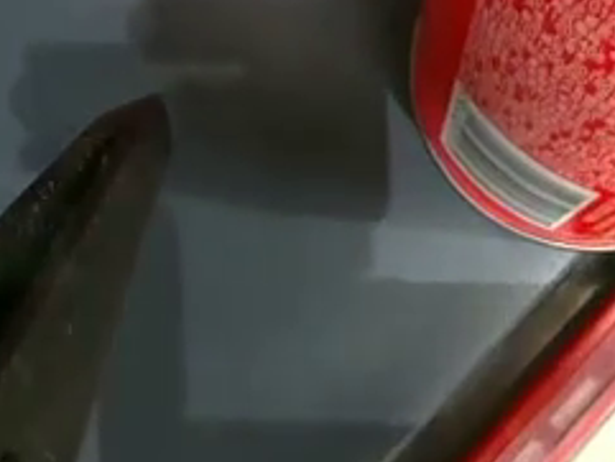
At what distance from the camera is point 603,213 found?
0.404ft

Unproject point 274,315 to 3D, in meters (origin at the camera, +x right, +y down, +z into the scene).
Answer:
(-0.005, 0.015, 0.152)

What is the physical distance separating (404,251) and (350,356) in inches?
0.83

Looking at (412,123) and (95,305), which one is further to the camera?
(412,123)

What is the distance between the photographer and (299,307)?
15.2 centimetres

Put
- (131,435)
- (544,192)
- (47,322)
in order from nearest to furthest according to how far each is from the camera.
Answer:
1. (47,322)
2. (544,192)
3. (131,435)

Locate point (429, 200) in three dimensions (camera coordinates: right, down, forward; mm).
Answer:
(23, -6, 154)

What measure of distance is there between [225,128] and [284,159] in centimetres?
1.3

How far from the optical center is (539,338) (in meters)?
0.149

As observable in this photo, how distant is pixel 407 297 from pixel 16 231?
7.1 centimetres

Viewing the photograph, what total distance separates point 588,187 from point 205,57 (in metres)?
0.080

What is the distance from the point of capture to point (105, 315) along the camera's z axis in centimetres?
11.5

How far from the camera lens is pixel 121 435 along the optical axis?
0.496ft

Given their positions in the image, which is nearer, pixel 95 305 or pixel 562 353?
pixel 95 305

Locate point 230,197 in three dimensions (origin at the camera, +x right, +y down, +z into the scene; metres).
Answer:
(-0.013, -0.006, 0.156)

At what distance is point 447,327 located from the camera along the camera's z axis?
149 mm

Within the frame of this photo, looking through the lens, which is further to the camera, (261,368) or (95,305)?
(261,368)

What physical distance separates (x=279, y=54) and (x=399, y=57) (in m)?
0.023

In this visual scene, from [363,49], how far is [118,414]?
8.0 centimetres

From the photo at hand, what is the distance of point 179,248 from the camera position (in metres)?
0.156

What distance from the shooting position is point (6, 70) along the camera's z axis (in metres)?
0.164

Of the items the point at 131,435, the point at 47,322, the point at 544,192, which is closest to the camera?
the point at 47,322

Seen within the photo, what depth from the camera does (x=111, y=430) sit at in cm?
15.2
